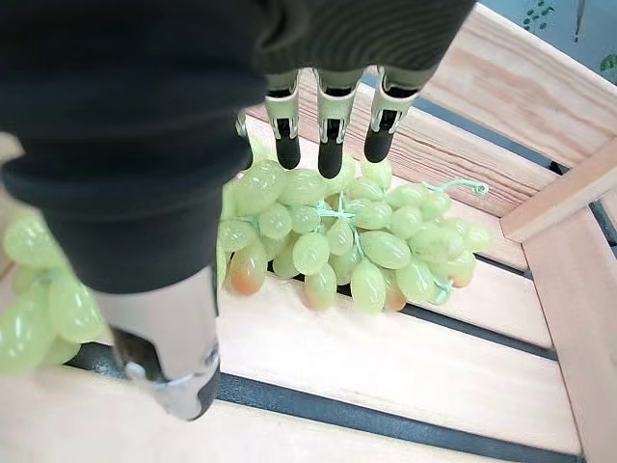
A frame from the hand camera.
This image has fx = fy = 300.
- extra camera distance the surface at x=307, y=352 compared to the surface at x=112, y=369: 4cm
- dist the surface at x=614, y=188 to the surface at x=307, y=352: 30cm
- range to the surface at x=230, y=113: 5cm
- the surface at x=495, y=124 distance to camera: 26cm
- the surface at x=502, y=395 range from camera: 22cm
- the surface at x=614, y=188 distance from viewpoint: 26cm
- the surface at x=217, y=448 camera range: 15cm
